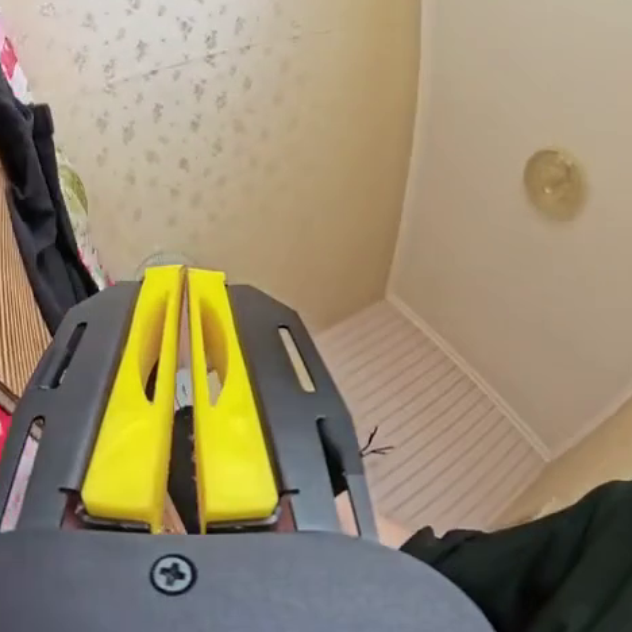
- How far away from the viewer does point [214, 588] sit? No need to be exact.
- 0.05m
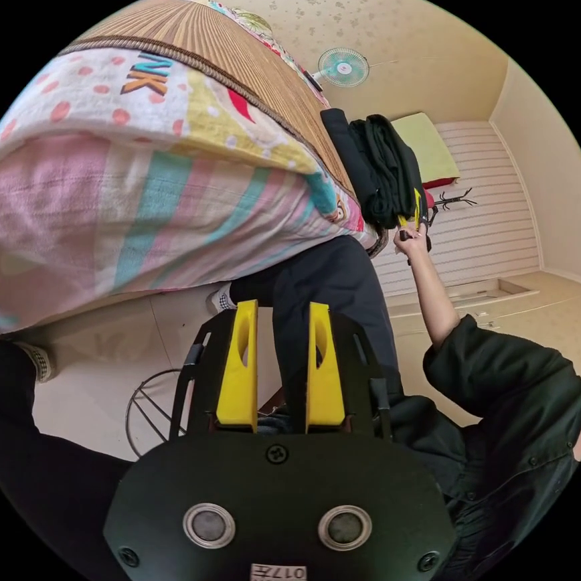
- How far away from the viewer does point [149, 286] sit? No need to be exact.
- 0.50m
